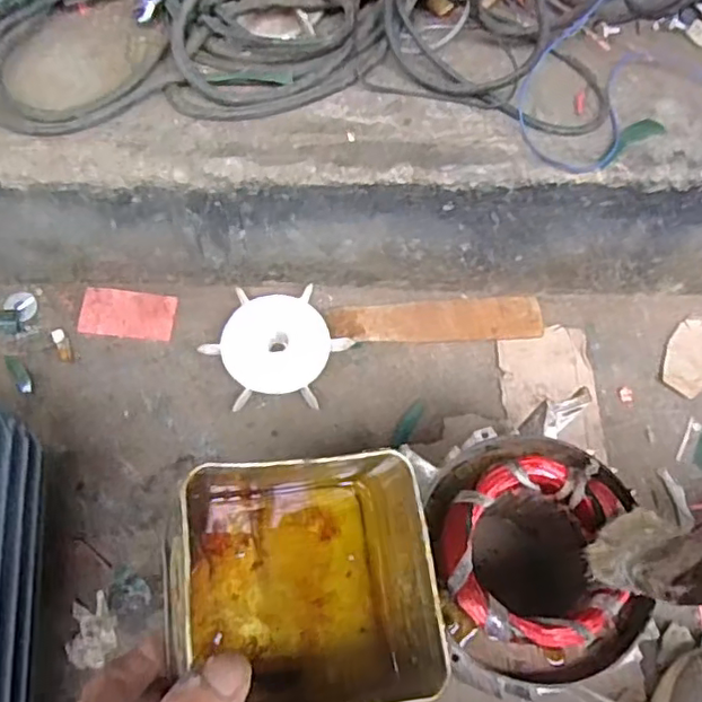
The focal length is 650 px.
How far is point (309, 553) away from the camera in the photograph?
371 millimetres

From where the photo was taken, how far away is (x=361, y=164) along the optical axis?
0.518 metres

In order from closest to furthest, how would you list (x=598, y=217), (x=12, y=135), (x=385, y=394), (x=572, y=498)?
(x=572, y=498) → (x=12, y=135) → (x=598, y=217) → (x=385, y=394)

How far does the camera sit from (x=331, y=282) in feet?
2.157

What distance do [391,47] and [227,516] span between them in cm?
39.9

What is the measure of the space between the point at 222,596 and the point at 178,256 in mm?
355

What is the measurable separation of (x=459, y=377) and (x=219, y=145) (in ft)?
0.998

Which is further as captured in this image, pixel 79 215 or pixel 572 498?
pixel 79 215

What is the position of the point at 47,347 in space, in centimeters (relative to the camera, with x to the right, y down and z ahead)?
(-29.0, -0.4, 62.5)

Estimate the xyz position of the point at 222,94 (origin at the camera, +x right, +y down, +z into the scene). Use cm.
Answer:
(-10.2, -20.5, 52.3)

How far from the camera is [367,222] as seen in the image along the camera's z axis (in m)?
0.561

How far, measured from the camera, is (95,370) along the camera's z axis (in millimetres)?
619

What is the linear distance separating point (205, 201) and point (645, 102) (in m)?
0.376

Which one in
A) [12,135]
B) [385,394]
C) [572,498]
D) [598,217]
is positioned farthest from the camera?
[385,394]

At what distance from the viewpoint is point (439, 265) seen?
0.623 meters

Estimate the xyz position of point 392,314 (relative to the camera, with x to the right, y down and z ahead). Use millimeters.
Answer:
(41, -37, 654)

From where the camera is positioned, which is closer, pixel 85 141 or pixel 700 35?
pixel 85 141

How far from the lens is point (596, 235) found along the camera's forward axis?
1.916 feet

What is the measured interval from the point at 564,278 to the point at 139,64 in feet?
1.429

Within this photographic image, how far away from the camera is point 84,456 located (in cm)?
58.7

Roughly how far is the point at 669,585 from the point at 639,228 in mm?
347

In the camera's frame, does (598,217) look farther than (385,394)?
No

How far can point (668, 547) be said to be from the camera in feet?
1.185
